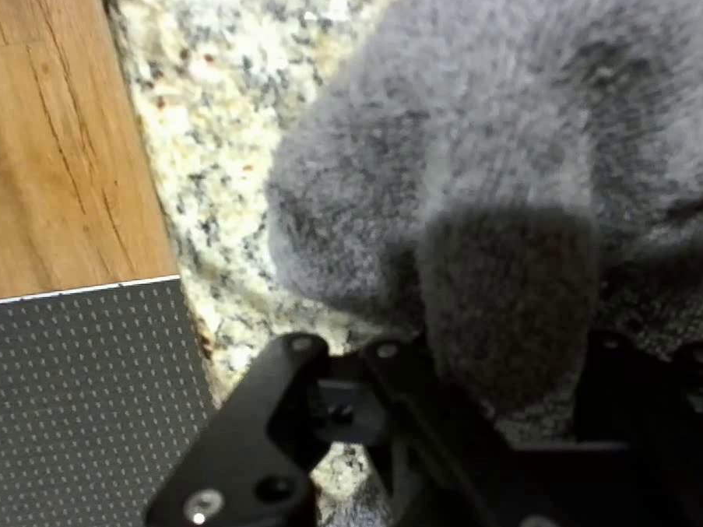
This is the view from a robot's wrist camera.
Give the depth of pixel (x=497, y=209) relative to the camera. roughly 11.4 cm
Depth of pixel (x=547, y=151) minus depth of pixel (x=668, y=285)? roughly -2.4 cm
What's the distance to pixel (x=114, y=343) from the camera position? roughly 117.1 cm
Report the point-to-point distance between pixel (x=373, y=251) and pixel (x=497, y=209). roughly 3.6 cm
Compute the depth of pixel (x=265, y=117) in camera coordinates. roughly 16.2 cm
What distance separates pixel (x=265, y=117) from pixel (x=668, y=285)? roughly 11.5 cm
